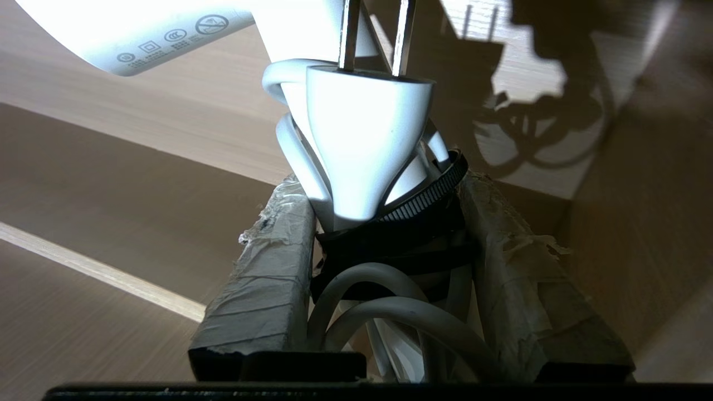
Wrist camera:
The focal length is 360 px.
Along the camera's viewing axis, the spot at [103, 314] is 203 mm out.
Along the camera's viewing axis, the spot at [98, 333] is 194 mm out.
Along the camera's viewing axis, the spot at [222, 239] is 237 mm out.
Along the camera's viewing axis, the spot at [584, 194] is 202 mm out.
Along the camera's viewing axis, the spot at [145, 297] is 212 mm out.
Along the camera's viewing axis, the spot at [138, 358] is 185 mm out.
